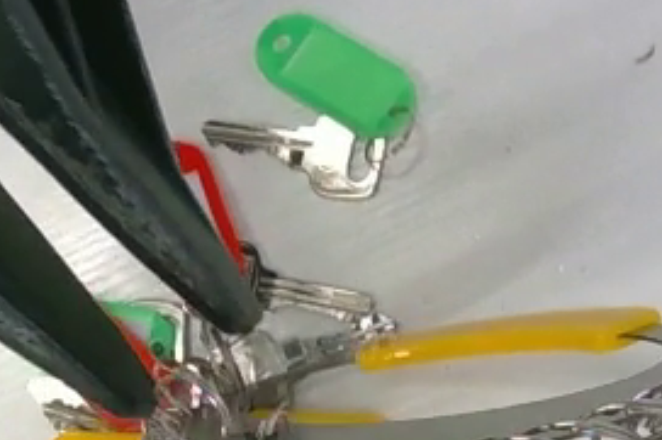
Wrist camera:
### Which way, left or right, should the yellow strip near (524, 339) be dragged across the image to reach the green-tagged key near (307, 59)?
left

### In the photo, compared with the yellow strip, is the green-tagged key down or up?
up

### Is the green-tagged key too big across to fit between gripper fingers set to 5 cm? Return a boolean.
false

